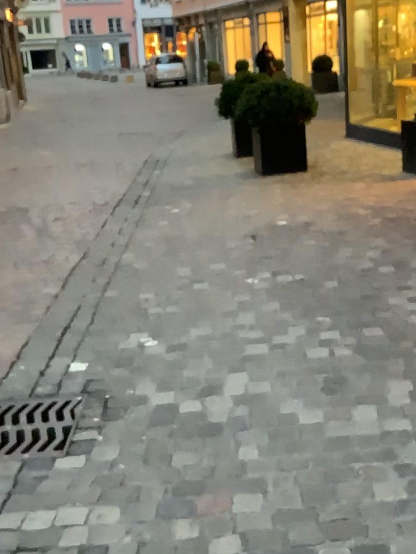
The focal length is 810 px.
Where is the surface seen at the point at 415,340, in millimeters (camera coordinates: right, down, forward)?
(900, 277, 3477)

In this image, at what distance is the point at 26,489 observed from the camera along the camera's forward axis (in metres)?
2.59

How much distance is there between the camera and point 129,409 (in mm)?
3092

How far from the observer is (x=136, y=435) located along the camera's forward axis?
113 inches

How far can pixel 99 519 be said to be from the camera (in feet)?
7.78

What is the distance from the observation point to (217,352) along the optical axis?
11.7 feet

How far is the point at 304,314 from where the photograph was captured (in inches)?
156

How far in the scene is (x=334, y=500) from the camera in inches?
92.1

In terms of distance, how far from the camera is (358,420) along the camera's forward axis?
281 centimetres

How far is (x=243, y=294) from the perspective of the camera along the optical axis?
4.33 meters
